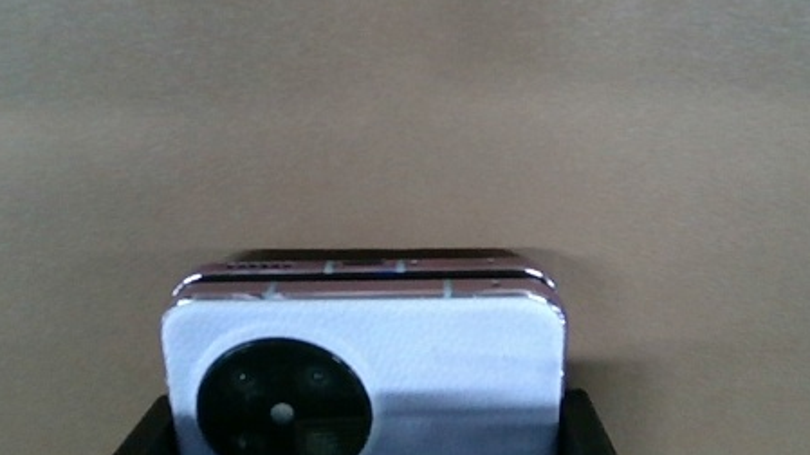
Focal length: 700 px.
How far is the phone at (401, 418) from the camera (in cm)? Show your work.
True size: about 7.0 cm
Edges: (175, 418), (556, 418)
Size in the image = 556 - 175 = 381 px
Depth = focal length * true size / size in the image = 700 * 7.0 / 381 = 12.9 cm
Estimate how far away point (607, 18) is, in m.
0.123
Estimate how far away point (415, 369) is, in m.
0.126
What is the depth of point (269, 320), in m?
0.123
